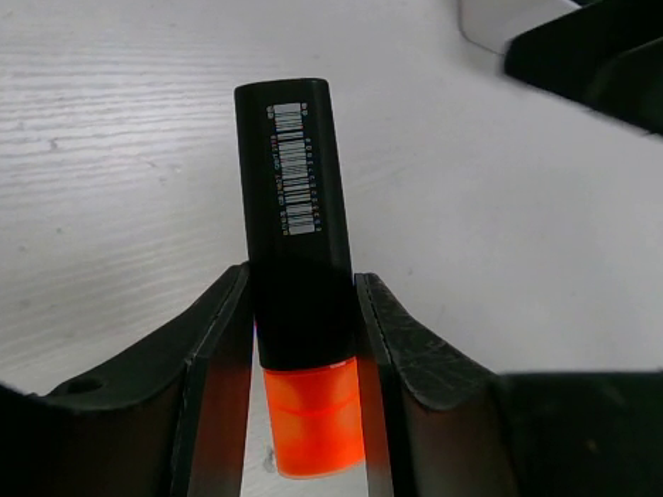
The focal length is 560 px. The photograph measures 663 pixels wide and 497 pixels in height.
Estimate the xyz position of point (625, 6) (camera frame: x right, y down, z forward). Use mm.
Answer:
(91, -75, 166)

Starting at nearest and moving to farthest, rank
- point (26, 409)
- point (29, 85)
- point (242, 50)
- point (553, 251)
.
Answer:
point (26, 409) < point (29, 85) < point (242, 50) < point (553, 251)

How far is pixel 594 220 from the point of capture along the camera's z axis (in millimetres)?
453

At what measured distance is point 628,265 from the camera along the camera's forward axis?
478 mm

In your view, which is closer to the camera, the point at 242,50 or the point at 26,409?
the point at 26,409

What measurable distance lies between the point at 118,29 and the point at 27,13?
35mm

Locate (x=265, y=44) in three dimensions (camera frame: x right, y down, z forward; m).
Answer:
(-0.034, -0.104, 0.277)

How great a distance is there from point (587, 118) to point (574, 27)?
13.11 inches

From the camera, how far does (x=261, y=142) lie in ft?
0.44

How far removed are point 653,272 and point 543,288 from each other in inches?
7.03

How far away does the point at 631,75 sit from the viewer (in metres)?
0.11

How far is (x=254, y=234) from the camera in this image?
0.14 meters

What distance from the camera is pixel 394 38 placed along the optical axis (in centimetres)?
33.5

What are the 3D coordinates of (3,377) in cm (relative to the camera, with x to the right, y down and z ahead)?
(-11.6, 4.5, 19.5)

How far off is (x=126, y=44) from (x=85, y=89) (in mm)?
29

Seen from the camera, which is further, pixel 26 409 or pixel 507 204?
pixel 507 204

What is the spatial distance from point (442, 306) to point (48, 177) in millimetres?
223

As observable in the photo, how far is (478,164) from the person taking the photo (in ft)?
1.21

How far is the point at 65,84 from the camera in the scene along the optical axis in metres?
0.22

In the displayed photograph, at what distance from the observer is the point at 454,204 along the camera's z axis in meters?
0.35

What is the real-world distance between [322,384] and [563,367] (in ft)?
1.22

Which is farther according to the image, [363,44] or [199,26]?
[363,44]

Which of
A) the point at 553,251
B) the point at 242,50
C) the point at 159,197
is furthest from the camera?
the point at 553,251
